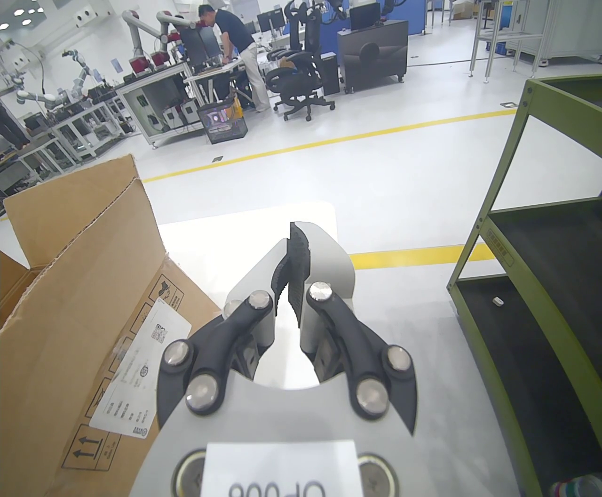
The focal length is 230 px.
**Let me know the depth of the spot at <280, 204>. Round it.**
5 feet

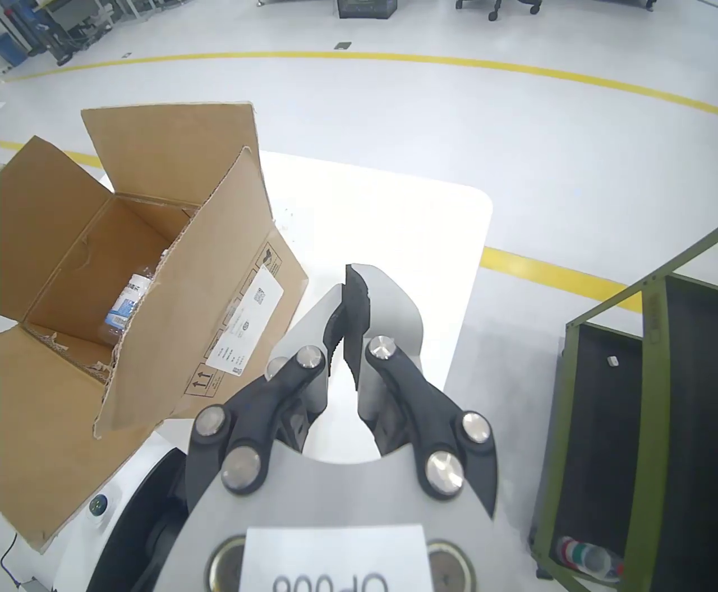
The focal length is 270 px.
**Let me know the depth of the spot at <240, 257>. Round it.**
1 foot

